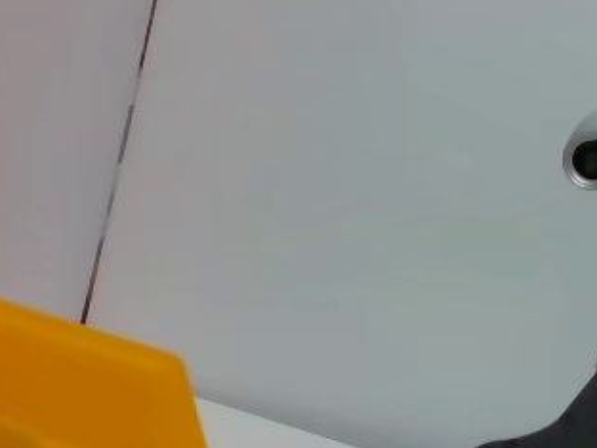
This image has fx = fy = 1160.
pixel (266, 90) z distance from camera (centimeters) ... 85.0
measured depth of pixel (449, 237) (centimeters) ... 84.0
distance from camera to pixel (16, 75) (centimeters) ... 71.1
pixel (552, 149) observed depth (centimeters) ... 81.6
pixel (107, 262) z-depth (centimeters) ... 89.4
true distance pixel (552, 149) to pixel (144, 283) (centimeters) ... 32.1
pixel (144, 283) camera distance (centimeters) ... 89.2
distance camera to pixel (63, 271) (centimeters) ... 85.0
